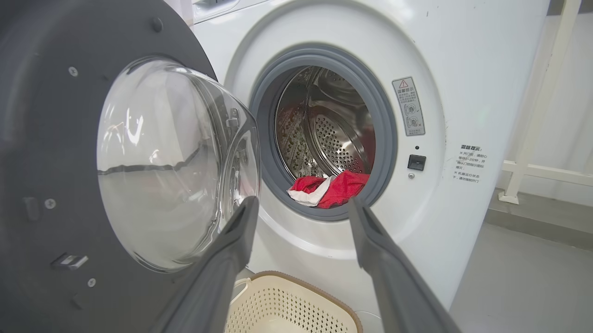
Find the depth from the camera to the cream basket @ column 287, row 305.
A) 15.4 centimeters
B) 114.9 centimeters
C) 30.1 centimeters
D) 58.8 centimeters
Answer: D) 58.8 centimeters
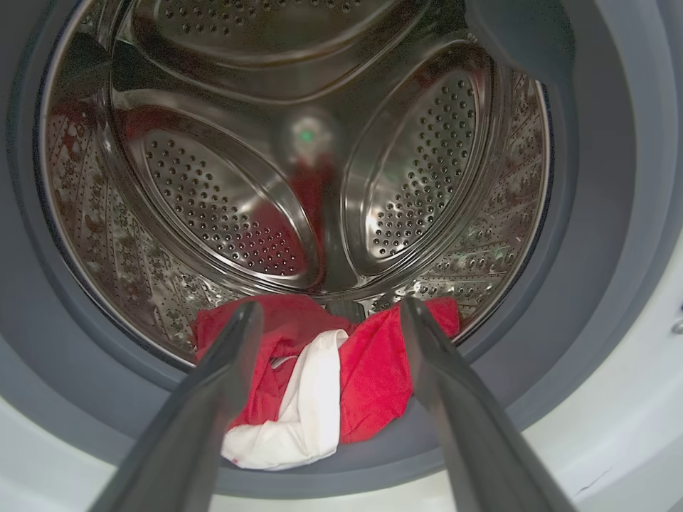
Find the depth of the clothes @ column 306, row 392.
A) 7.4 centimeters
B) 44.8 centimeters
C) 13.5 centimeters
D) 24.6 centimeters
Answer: D) 24.6 centimeters
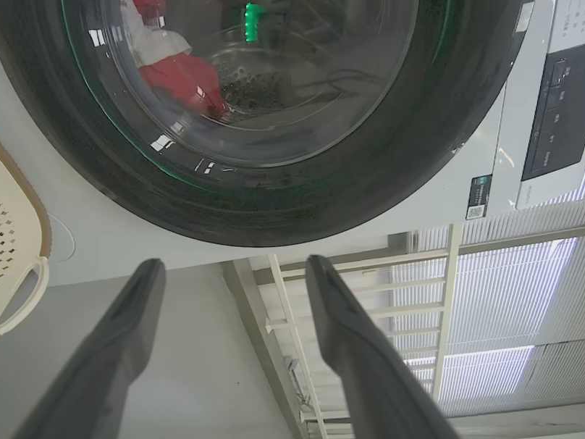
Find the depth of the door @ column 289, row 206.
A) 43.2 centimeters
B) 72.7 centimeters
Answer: A) 43.2 centimeters
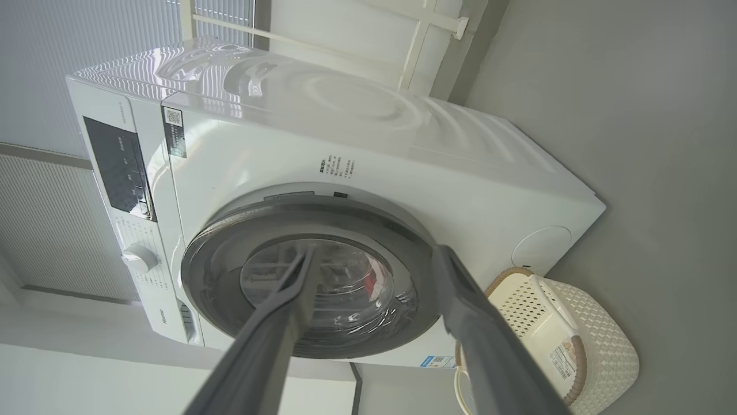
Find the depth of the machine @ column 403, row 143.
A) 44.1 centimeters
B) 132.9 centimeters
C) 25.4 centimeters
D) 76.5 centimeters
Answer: A) 44.1 centimeters
